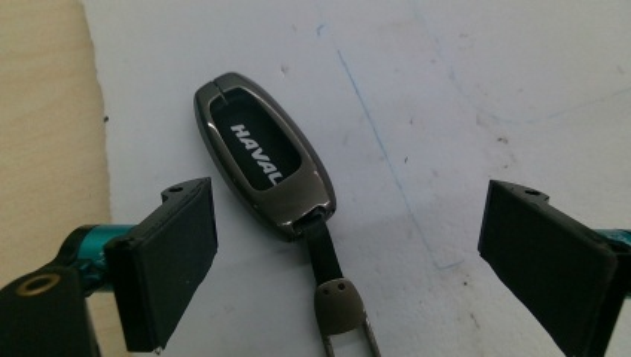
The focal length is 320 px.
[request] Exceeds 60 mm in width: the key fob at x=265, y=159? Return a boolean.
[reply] False
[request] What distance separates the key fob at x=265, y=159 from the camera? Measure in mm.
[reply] 149 mm.
